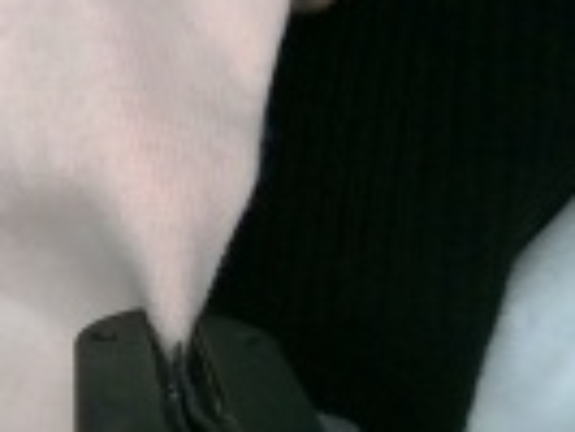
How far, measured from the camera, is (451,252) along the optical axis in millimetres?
142

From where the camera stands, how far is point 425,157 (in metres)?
0.146

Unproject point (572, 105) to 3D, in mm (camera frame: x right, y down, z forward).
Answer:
(41, -16, 155)

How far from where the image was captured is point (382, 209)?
14.1cm

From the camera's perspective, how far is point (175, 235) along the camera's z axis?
0.102 metres

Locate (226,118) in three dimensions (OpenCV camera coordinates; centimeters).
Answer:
(-0.7, -1.1, 10.9)

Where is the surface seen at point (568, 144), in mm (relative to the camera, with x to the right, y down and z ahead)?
(40, -10, 153)

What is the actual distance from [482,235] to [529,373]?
21 millimetres

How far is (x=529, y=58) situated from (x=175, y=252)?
2.99 inches

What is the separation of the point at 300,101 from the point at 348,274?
0.028 m

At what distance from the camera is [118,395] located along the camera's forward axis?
8.7 centimetres

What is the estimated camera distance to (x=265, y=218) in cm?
14.3

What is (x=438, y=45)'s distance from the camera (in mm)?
154

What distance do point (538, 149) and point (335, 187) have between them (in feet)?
0.102

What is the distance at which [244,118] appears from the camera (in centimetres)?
11.0

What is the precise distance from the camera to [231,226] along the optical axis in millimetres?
109
